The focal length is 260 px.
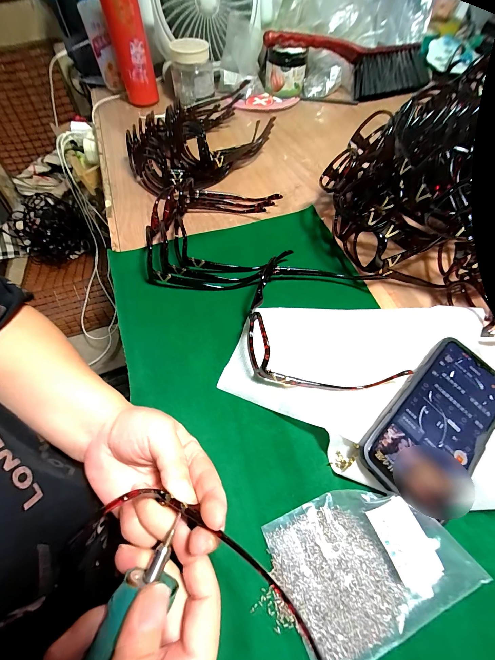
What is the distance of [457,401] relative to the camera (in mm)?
247

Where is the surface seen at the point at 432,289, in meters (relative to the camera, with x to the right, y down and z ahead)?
(0.233, -0.050, 0.331)

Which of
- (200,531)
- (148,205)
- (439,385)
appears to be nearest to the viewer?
(200,531)

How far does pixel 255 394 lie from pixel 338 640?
17.7 centimetres

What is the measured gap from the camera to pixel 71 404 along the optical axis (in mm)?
222

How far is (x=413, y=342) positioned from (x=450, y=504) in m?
0.145

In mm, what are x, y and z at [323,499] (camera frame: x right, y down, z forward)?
(64, 141, 220)

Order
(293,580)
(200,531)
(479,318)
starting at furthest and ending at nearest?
(479,318)
(293,580)
(200,531)

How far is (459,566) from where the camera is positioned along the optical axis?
0.621ft

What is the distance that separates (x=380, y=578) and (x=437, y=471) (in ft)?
0.300

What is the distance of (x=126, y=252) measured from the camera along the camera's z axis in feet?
1.159

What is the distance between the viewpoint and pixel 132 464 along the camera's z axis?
197mm

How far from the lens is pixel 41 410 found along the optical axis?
0.721 ft

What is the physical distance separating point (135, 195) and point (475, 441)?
54.2cm

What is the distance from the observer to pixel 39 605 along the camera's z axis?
14.7cm

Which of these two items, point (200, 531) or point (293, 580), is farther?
point (293, 580)

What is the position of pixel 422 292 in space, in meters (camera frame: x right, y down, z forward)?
(0.220, -0.048, 0.332)

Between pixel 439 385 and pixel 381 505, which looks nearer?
pixel 381 505

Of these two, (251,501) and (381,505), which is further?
(251,501)

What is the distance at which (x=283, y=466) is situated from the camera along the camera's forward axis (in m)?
0.236

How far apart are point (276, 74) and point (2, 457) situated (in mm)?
781

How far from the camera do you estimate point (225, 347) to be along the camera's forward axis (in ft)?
0.948

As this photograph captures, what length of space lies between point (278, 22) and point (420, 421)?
32.48 inches
